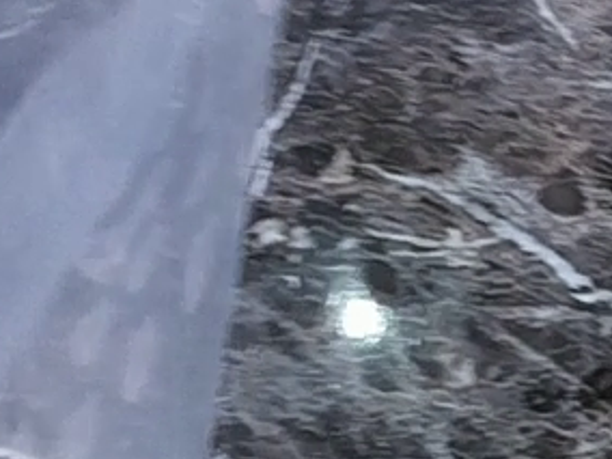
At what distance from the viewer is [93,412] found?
0.29m

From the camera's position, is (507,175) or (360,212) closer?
(507,175)

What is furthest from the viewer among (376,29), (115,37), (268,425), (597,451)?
(115,37)

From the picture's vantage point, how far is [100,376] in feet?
0.97

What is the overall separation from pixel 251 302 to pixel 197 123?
0.09 meters

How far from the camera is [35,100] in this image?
0.37m

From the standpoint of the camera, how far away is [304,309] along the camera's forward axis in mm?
266

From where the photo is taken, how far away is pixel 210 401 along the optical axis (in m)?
0.27

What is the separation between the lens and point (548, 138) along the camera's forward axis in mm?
240

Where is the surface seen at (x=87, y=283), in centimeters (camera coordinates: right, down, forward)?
(-9.6, 2.3, 31.5)

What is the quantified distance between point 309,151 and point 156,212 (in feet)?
0.24

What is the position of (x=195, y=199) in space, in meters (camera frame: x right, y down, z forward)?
(-0.046, -0.013, 0.304)

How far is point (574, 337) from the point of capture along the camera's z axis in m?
0.22

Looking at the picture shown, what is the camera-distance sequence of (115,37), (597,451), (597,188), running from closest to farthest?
(597,451) < (597,188) < (115,37)

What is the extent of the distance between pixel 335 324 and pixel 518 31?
0.414 feet

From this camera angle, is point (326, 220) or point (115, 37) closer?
point (326, 220)

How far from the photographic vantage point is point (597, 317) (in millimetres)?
215

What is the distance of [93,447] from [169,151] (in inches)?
5.05

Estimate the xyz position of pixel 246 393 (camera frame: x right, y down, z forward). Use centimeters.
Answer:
(-2.3, 6.0, 26.7)

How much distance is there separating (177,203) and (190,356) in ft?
0.21

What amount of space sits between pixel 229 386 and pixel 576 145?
0.15m

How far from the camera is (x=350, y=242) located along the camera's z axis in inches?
10.42

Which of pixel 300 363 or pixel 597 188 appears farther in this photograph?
pixel 300 363
